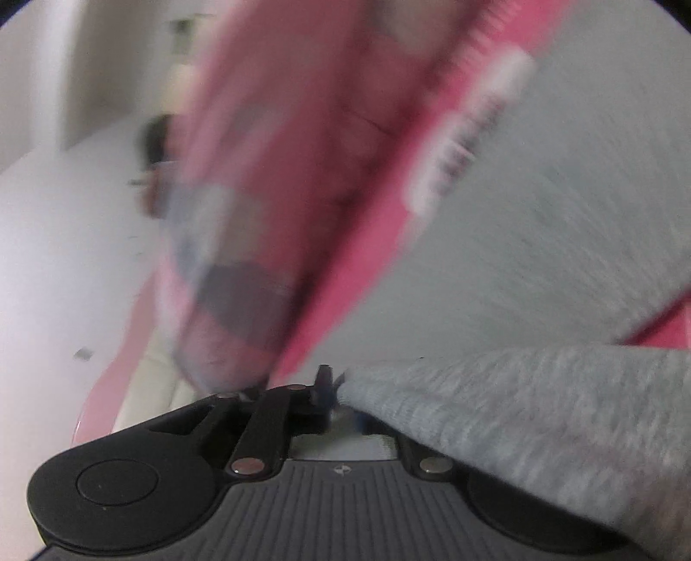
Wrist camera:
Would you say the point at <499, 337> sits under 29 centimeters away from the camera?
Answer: Yes.
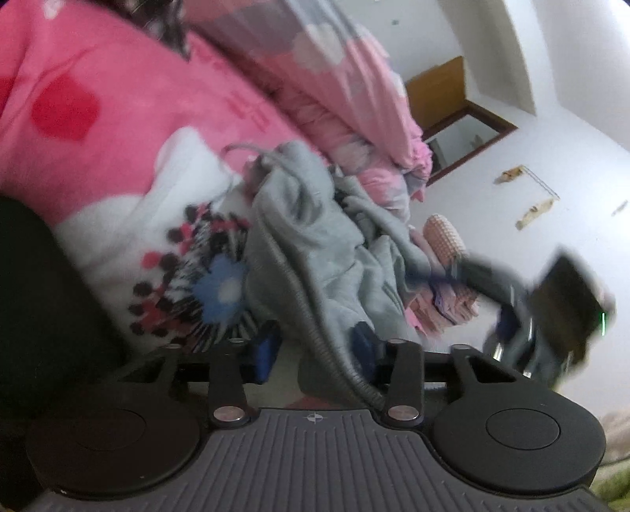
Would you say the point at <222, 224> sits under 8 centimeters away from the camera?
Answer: No.
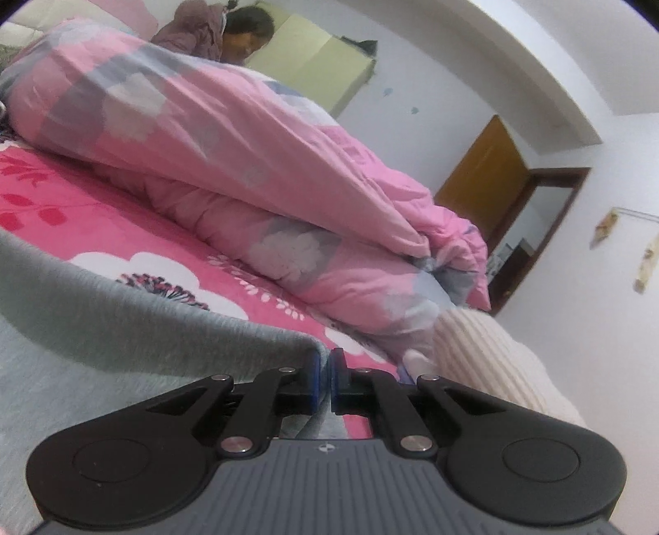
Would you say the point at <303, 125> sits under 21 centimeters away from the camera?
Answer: No.
